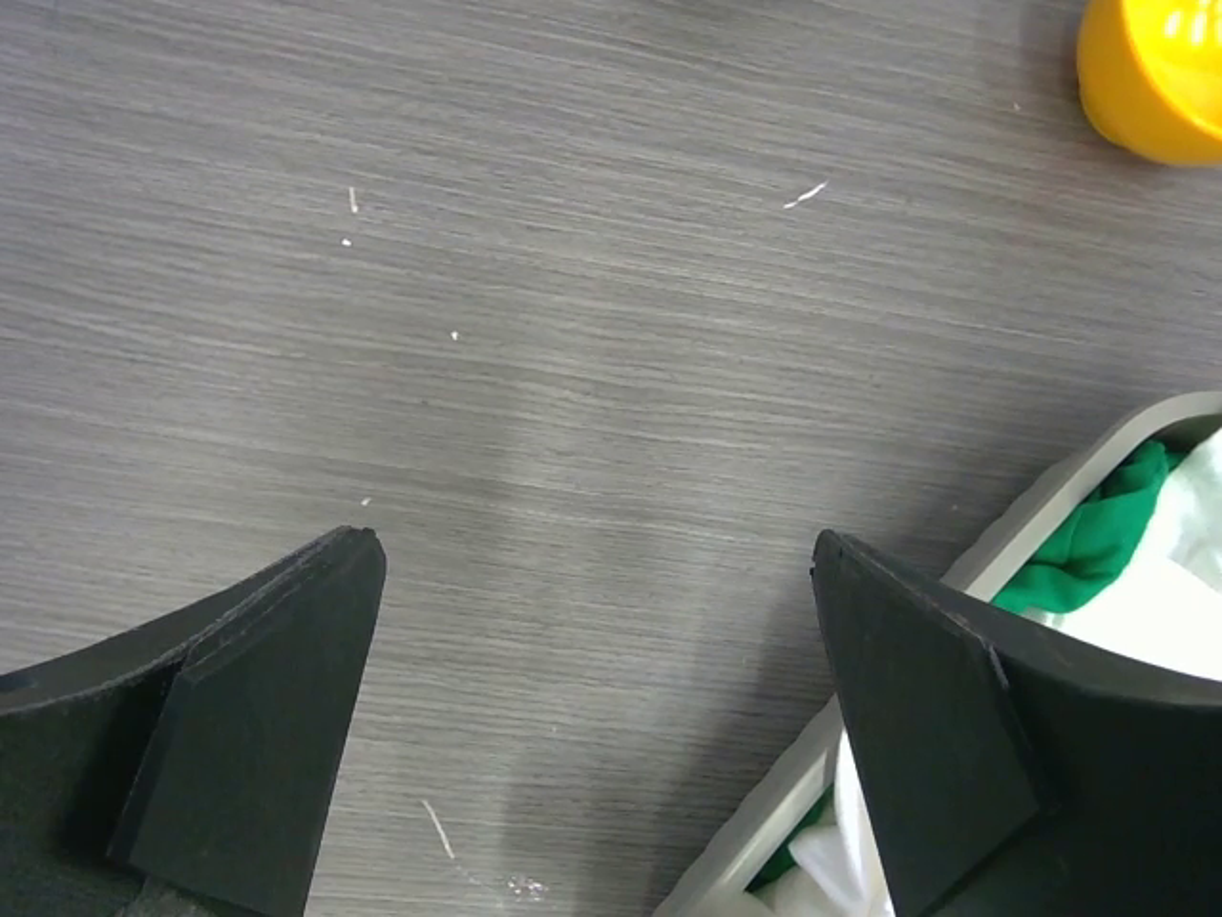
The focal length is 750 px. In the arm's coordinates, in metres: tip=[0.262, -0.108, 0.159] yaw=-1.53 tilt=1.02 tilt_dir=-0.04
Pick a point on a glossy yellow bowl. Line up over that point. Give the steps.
Glossy yellow bowl: at (1148, 52)
Where the gripper would land: (547, 560)
Error right in the image ≈ 0.218 m
Error up in the image ≈ 0.188 m
Image right, in the arm's axes = (cos(yaw), sin(yaw)) = (cos(-1.53), sin(-1.53)) = (0.041, -0.999)
Image up, in the arm's axes = (-sin(yaw), cos(yaw)) = (0.999, 0.041)
Move = error right * image right + error up * image up = 0.218 * (0.041, -0.999) + 0.188 * (0.999, 0.041) = (0.197, -0.210) m
New position = tip + move = (0.262, -0.108) + (0.197, -0.210) = (0.459, -0.318) m
Distance to move = sqrt(0.197^2 + (-0.210)^2) = 0.288 m
Lined up to begin with (within 0.02 m)? 0.288 >= 0.02, so no
